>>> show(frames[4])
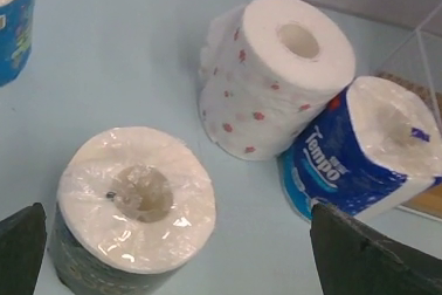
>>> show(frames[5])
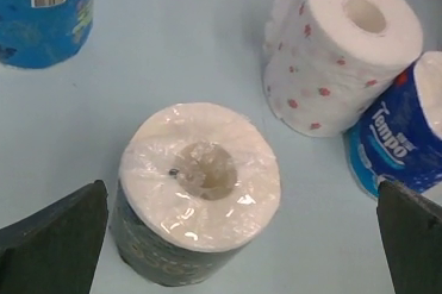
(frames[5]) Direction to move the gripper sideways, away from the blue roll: left.
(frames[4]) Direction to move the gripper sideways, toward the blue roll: right.
